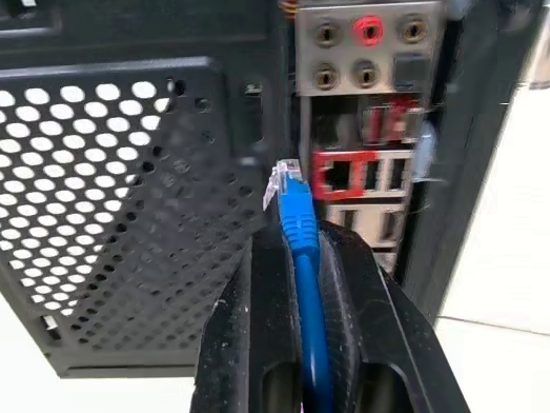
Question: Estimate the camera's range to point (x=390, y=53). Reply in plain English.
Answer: The range from the camera to point (x=390, y=53) is 0.114 meters.

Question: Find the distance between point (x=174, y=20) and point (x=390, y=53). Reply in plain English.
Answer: Point (x=390, y=53) lies at a distance from point (x=174, y=20) of about 0.059 meters.

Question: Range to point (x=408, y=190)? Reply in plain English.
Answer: Along the camera's viewing axis, point (x=408, y=190) is 0.144 meters out.

